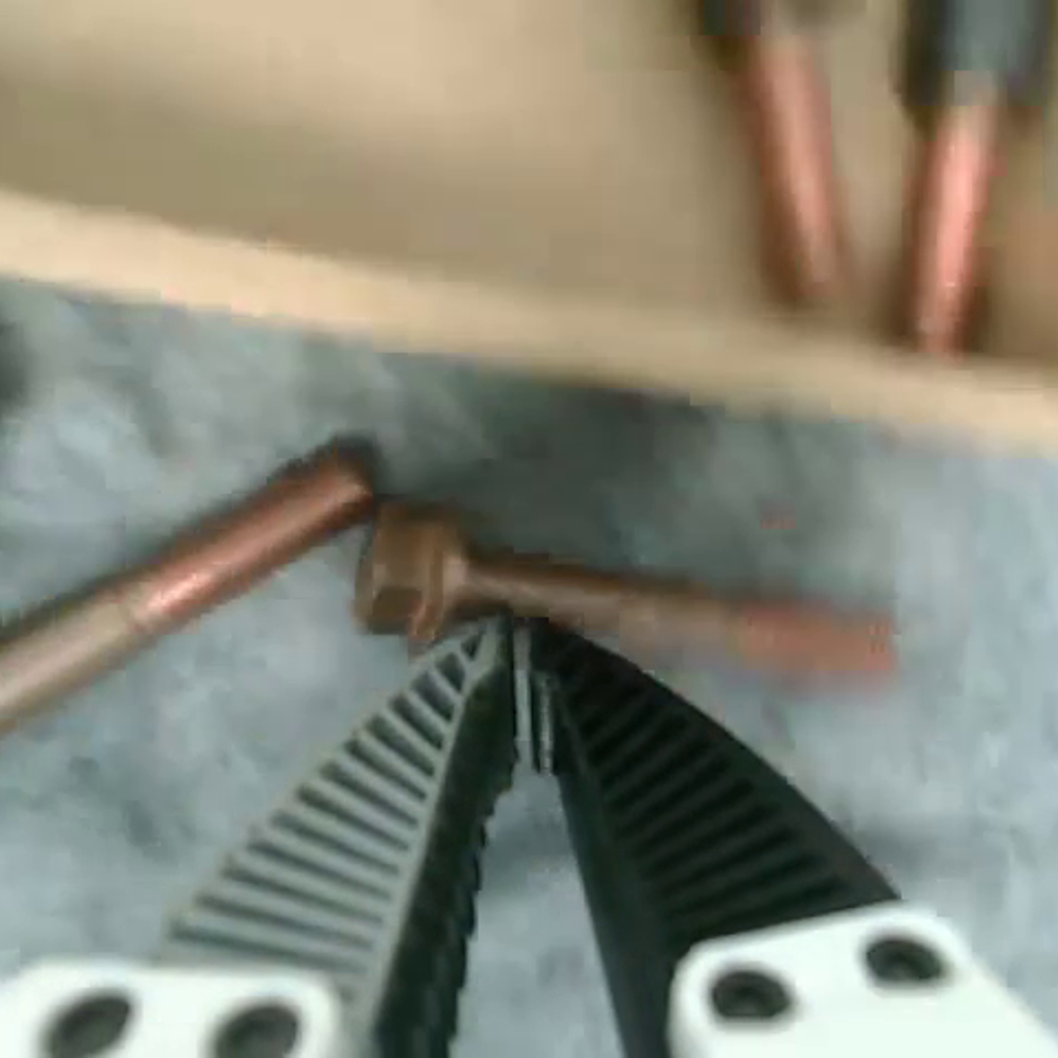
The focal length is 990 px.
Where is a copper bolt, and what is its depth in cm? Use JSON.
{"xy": [422, 583], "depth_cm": 11.9}
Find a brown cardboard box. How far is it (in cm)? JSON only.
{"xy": [494, 181], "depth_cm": 12.6}
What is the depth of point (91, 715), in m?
0.12
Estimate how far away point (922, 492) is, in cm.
13.5
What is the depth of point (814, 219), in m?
0.13
